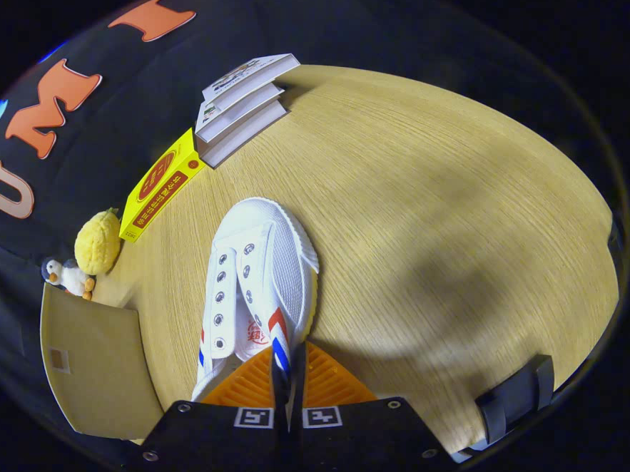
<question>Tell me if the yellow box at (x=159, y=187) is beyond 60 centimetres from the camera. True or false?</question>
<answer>False</answer>
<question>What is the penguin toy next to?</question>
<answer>The penguin toy is next to a round, yellow, fuzzy-looking object.</answer>
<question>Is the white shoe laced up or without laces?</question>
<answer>The white shoe has no laces in its eyelets.</answer>
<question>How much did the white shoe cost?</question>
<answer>Can't tell from the photo.</answer>
